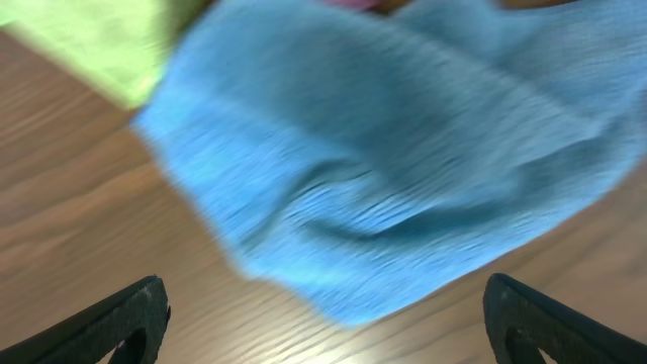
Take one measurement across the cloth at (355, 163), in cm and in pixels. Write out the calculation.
Actual size ≈ 27.8 cm
Endpoints: (159, 163), (637, 163)
Size in the image = 637 - 159 = 478 px
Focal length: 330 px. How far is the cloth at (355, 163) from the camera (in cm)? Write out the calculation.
Depth = focal length * actual size / size in the image = 330 * 27.8 / 478 = 19.2 cm
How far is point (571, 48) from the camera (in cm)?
18.1
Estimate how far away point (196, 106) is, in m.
0.20
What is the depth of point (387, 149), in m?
0.18
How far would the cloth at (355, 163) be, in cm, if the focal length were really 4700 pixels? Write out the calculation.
Depth = focal length * actual size / size in the image = 4700 * 27.8 / 478 = 273.3 cm
